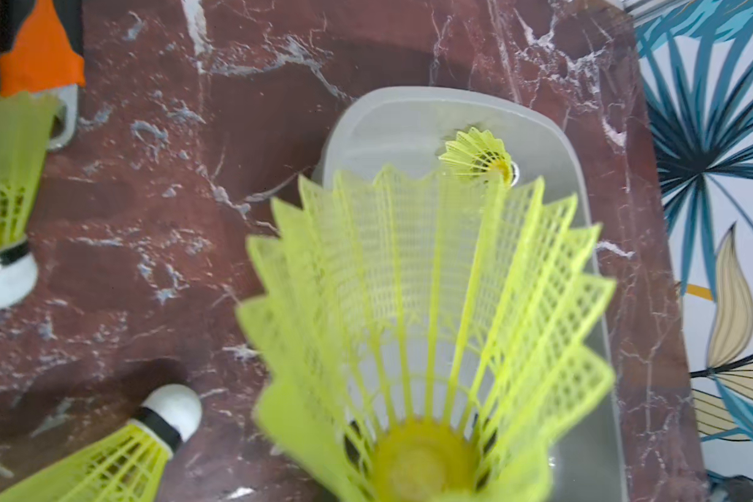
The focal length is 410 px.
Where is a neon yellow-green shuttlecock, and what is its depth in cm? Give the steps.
Position in the image: (476, 154)
Edges: (446, 148), (512, 159)
Span in the image = √((512 - 446)² + (159 - 148)²) = 67 px
Physical span ≈ 5.4 cm
Depth = focal length · physical span / span in the image = 410 · 5.4 / 67 = 33.0 cm
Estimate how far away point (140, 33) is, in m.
0.217
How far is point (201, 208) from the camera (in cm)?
22.5
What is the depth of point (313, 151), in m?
0.271
